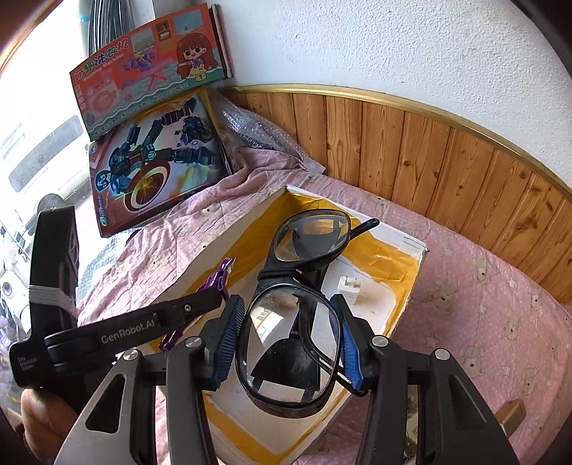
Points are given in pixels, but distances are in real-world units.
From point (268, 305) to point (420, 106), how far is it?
406 millimetres

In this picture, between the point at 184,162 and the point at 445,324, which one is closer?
the point at 445,324

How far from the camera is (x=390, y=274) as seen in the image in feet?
0.977

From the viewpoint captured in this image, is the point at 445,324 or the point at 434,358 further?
the point at 445,324

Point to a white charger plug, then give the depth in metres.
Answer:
(348, 288), 0.290 metres

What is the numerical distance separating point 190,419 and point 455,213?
505mm

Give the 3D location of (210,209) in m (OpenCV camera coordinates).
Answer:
(-0.181, -0.080, 0.502)

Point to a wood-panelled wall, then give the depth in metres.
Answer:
[446, 161], 0.310 metres

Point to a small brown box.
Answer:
(513, 411)

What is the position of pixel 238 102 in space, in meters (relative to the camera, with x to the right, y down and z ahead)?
(-0.146, -0.436, 0.576)

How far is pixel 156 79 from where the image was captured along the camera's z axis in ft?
1.370

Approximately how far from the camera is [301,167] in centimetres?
56.5

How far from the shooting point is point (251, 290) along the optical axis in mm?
345

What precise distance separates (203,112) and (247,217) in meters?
0.430

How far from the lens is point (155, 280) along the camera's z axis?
1.267 ft

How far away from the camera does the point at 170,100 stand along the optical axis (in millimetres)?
483

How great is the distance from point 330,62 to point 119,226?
658 mm

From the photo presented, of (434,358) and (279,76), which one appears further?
(279,76)

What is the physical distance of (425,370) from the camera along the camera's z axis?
6.0cm

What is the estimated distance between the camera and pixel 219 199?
514 mm
